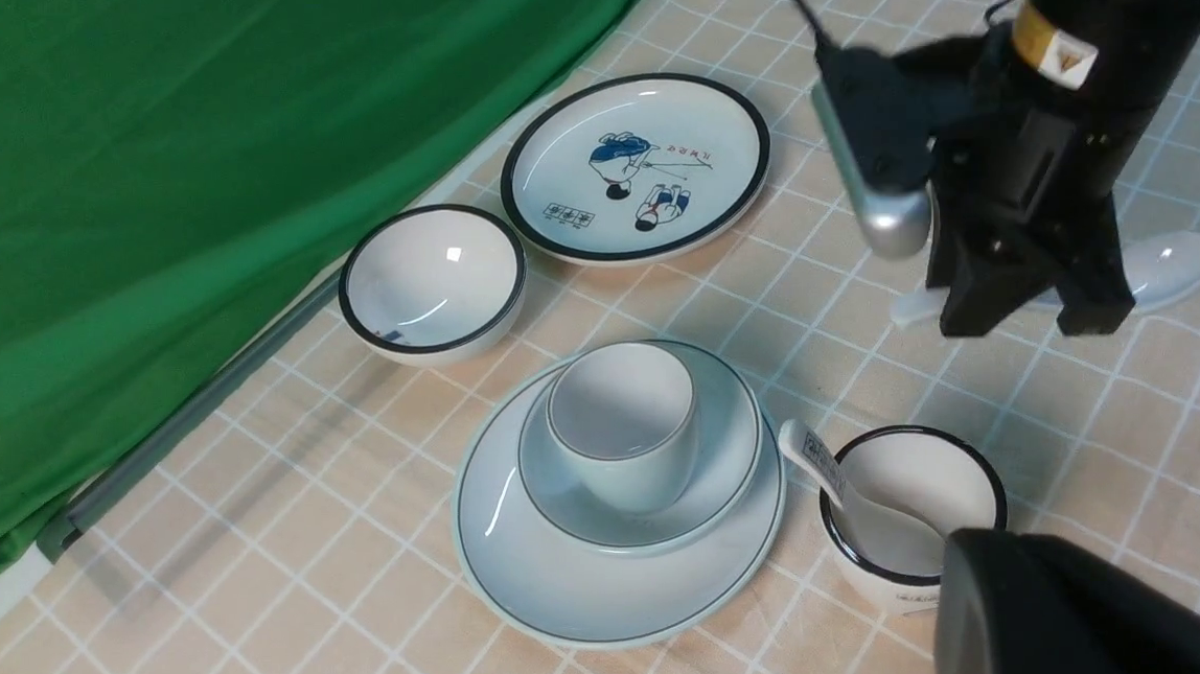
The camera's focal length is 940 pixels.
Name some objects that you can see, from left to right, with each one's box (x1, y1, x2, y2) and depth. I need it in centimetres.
1. light blue plate: [453, 365, 787, 650]; 48.3 cm
2. white cup: [546, 342, 697, 513]; 46.0 cm
3. white spoon: [778, 419, 945, 576]; 46.3 cm
4. white cup: [820, 425, 1008, 615]; 44.2 cm

